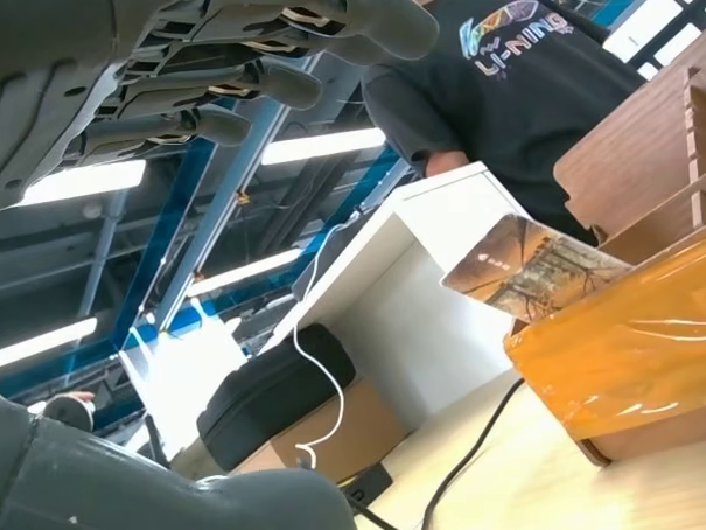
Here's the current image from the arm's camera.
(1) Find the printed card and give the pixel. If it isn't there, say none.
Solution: (529, 265)
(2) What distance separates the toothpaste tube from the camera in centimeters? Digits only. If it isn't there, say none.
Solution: none
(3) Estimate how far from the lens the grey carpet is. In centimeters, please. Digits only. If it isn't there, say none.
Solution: none
